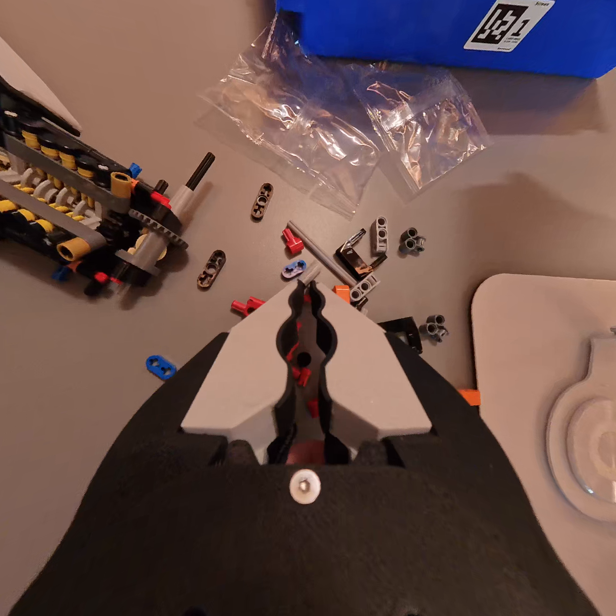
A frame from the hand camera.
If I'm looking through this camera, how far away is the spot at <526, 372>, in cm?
17.0 cm
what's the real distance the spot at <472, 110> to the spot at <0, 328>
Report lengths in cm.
31.6 cm
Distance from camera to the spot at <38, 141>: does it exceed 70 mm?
yes
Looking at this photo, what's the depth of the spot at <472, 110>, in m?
0.188 m
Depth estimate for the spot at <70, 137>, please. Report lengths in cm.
11.5 cm
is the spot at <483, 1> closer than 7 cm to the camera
no
